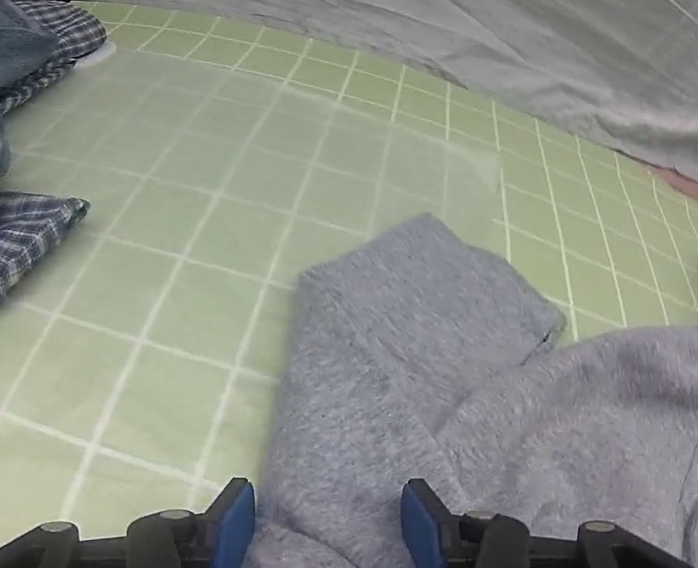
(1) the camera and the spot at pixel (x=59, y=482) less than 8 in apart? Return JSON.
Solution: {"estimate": true}
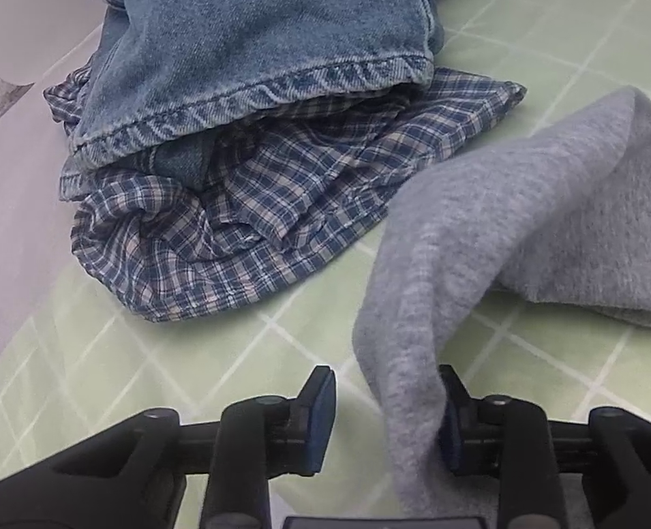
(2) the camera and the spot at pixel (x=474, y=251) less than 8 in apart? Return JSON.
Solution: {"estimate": true}
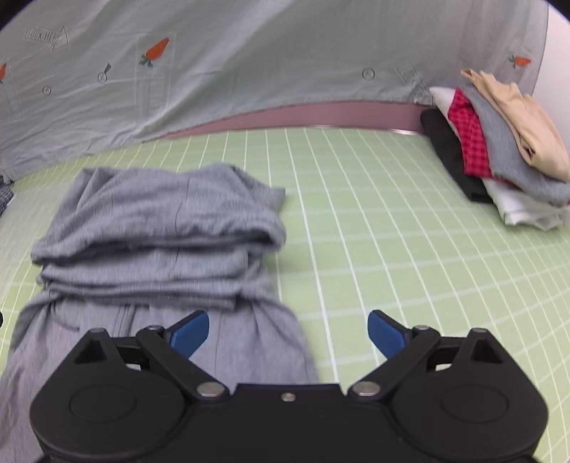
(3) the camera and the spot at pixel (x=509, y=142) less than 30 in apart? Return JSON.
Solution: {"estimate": true}
